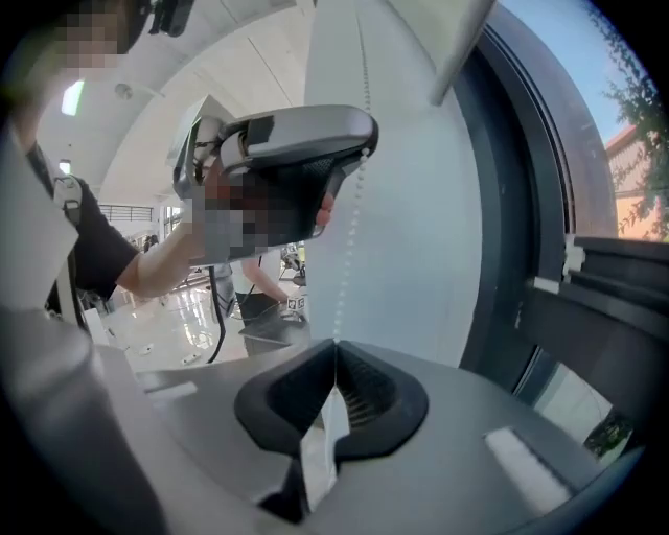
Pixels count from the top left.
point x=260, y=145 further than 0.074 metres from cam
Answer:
Yes.
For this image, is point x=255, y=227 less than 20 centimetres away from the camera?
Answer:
Yes.
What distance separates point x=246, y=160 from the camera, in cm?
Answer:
10.1 centimetres.
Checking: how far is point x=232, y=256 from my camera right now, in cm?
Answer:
12.3 centimetres.
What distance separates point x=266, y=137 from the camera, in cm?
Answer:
9.5 centimetres.
